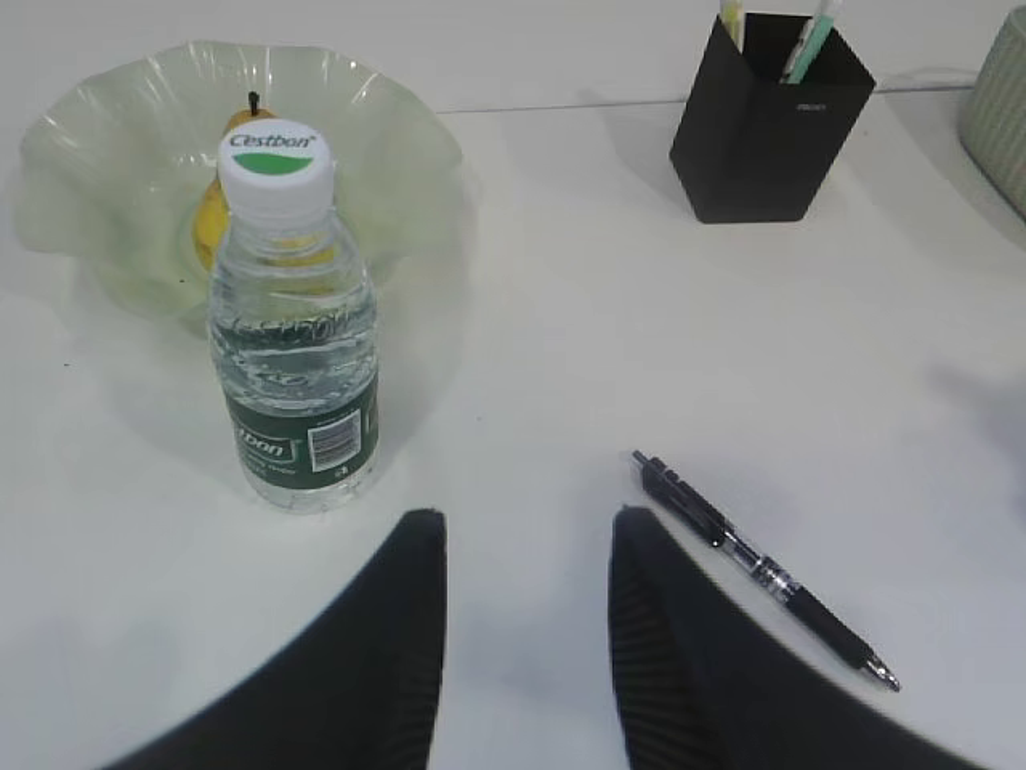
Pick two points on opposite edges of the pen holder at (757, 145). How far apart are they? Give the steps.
Real span ≈ 9.5 cm
Edges: (690, 97), (838, 148)
Span in the image = √((838 − 690)² + (148 − 97)²) = 157 px
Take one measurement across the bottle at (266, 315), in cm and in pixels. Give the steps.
Real span ≈ 5.4 cm
Edges: (208, 317), (375, 312)
Span in the image = √((375 − 208)² + (317 − 312)²) = 167 px
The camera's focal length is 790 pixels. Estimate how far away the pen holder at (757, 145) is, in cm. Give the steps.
Distance = focal length × real span / span in the image = 790 × 9.5 / 157 = 47.8 cm
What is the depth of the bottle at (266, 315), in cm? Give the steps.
Distance = focal length × real span / span in the image = 790 × 5.4 / 167 = 25.5 cm
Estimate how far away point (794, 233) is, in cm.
51.3
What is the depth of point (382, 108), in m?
0.466
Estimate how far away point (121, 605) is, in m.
0.316
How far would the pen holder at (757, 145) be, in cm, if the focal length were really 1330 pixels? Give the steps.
Distance = focal length × real span / span in the image = 1330 × 9.5 / 157 = 80.5 cm
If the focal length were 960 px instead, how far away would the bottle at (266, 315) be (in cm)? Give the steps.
Distance = focal length × real span / span in the image = 960 × 5.4 / 167 = 31.0 cm
